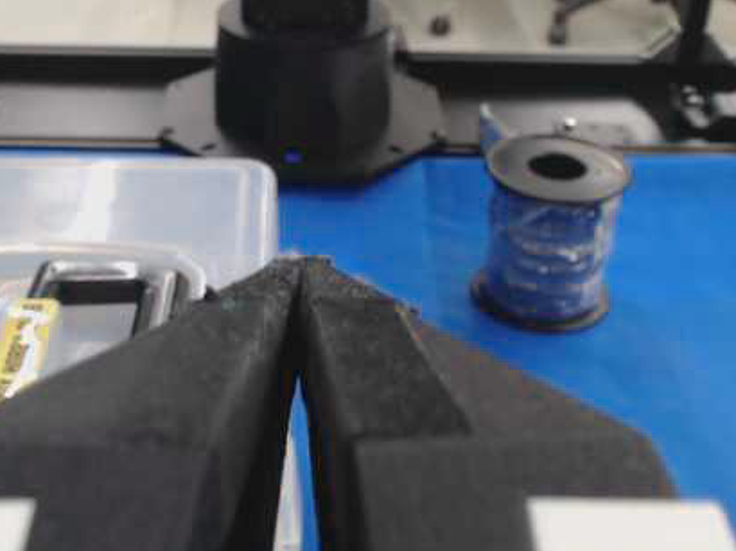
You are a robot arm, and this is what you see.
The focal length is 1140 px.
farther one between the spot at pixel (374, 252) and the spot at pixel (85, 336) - The spot at pixel (374, 252)
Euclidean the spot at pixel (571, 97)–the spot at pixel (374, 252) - 302 mm
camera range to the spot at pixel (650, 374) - 121 mm
